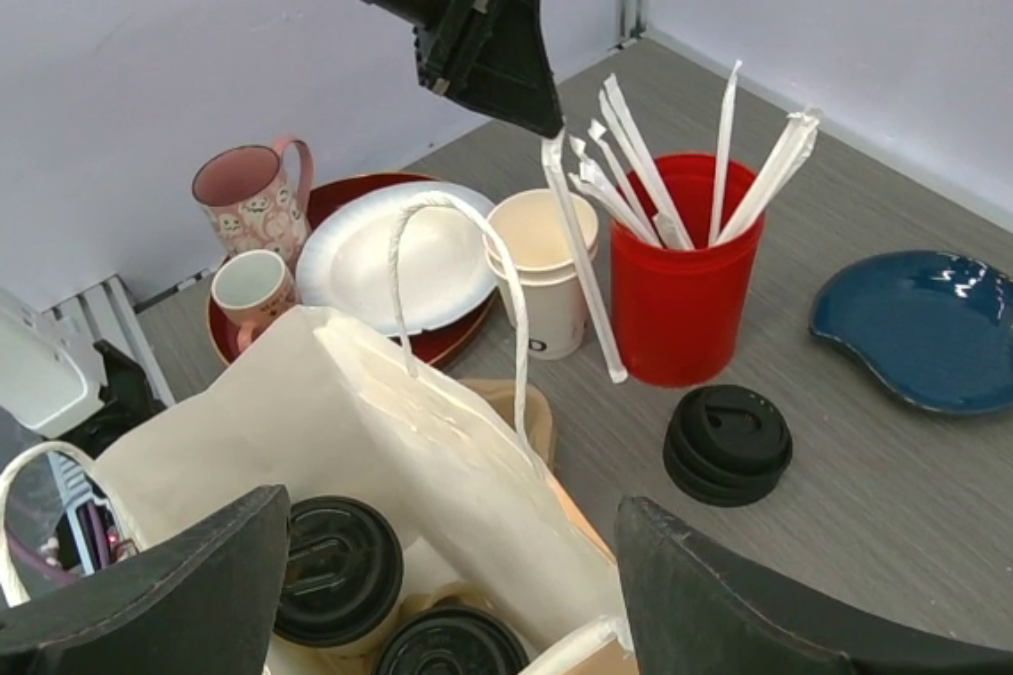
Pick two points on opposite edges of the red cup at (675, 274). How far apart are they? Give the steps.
True span: about 18.1 cm
Opposite edges: (650, 383), (704, 153)
Apparent span = sqrt((704 - 650)^2 + (383 - 153)^2) = 236 px
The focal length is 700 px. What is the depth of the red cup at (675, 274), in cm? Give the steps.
Depth = focal length * true span / apparent span = 700 * 18.1 / 236 = 53.7 cm
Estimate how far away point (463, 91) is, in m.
0.39
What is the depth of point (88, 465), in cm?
48.7
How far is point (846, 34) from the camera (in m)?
0.69
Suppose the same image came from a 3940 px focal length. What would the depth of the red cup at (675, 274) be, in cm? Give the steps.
Depth = focal length * true span / apparent span = 3940 * 18.1 / 236 = 302.2 cm
